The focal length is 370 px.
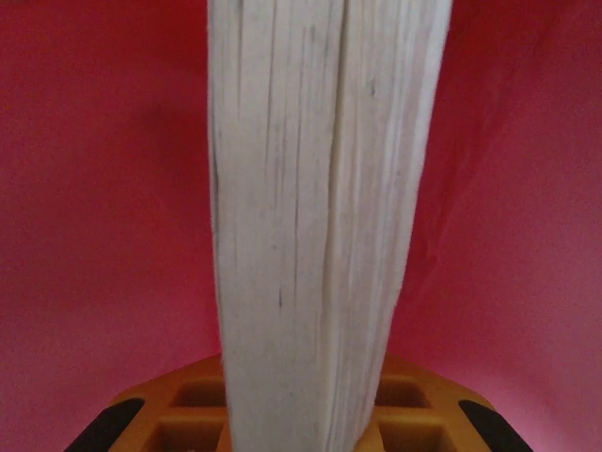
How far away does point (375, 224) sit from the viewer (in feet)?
0.180

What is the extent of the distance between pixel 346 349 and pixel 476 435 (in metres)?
0.023

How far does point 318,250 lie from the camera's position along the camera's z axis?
0.052 m

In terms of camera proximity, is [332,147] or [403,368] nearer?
[332,147]

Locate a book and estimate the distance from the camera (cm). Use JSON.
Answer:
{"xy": [321, 207], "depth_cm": 5.1}

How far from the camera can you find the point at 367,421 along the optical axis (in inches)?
2.23

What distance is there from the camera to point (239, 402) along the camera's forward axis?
5.3cm

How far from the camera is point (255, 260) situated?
0.052 meters

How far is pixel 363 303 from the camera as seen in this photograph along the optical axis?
0.185 ft

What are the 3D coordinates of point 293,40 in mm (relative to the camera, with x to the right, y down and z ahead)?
(-1, -24, 47)

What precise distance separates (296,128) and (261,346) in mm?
31

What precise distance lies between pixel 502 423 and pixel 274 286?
0.042 metres

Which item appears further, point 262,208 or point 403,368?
point 403,368

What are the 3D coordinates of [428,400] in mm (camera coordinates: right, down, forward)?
(22, 31, 64)

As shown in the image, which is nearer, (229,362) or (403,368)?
(229,362)

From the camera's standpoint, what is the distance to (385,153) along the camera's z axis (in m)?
0.053

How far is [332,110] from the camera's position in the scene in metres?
0.050

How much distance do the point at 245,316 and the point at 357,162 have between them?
2.8 cm
